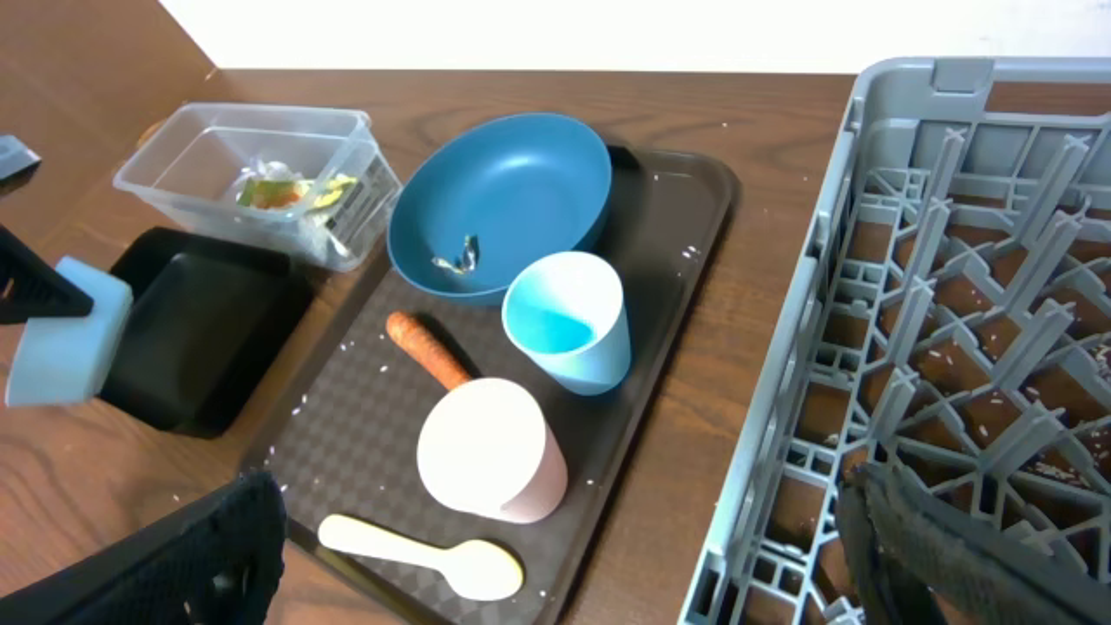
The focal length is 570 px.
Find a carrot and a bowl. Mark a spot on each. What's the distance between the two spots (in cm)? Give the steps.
Carrot: pixel (410, 335), depth ~ 45.3 cm
Bowl: pixel (511, 188), depth ~ 53.4 cm
Offset in the image plane ~ 15.5 cm
Depth offset = 53.4 - 45.3 = 8.1 cm
Straight-line distance = sqrt(offset in the image plane**2 + depth offset**2) = sqrt(15.5**2 + 8.1**2) = 17.5 cm
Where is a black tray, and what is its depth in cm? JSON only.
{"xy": [334, 445], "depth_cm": 44.9}
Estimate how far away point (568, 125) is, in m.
0.493
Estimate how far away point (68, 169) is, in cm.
82.9
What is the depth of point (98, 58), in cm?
82.2
